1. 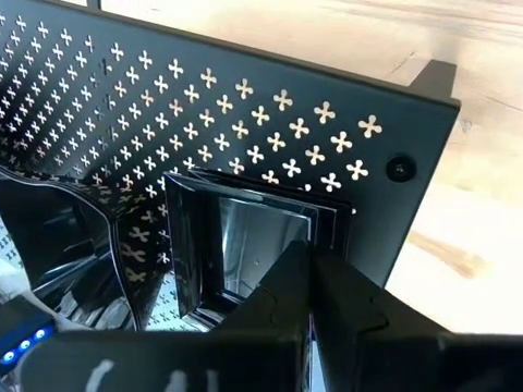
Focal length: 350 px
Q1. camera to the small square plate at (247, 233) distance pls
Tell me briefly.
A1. It's 132 millimeters away.

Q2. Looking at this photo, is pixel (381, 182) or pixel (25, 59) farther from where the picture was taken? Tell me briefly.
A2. That's pixel (25, 59).

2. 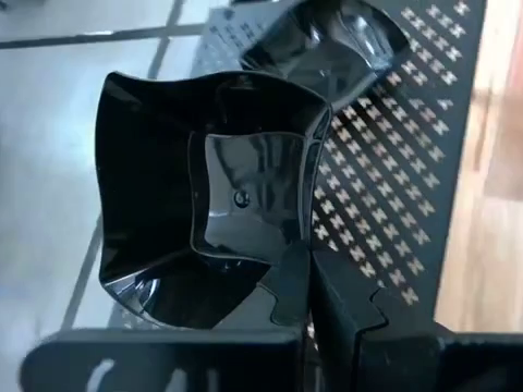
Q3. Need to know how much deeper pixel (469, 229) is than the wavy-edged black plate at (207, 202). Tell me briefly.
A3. 150 millimeters behind.

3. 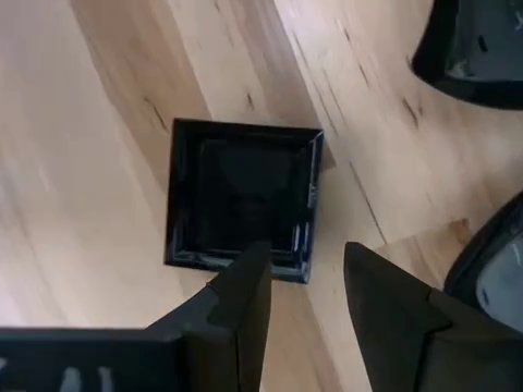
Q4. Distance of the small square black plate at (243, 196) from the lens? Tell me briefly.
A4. The camera is 152 millimeters from the small square black plate at (243, 196).

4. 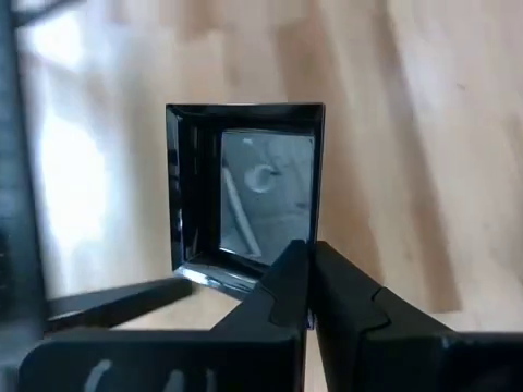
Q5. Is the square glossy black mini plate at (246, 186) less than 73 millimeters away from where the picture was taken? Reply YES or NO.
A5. NO

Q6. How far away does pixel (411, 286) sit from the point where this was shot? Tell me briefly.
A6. Somewhere near 230 millimeters.

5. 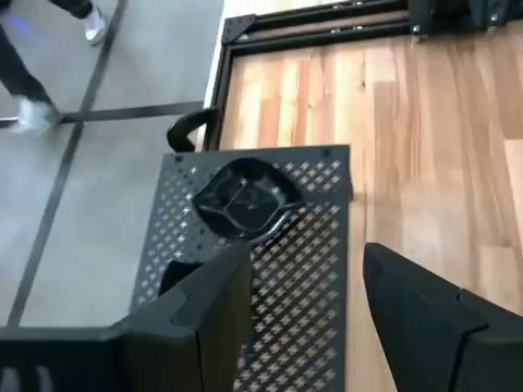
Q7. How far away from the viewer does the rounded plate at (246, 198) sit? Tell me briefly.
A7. Maybe 342 millimeters.

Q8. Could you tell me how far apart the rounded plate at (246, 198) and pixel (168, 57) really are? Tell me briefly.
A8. ~1951 millimeters

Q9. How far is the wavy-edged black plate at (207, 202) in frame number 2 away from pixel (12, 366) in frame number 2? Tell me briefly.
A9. About 2152 millimeters, straight-line.

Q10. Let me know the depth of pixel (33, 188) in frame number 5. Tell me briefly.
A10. The depth is 1946 millimeters.

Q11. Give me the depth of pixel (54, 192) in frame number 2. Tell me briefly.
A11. Approximately 1966 millimeters.

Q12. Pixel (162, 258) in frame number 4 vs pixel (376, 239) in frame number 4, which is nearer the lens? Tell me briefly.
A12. Pixel (376, 239) in frame number 4 is closer to the camera.

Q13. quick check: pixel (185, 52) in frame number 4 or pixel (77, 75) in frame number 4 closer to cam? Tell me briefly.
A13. That would be pixel (185, 52) in frame number 4.

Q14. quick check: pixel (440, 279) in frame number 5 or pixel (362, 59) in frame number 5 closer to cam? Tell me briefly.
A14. Pixel (440, 279) in frame number 5, by the look of it.

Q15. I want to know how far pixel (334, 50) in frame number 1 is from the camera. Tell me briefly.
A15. Roughly 239 millimeters from the viewpoint.

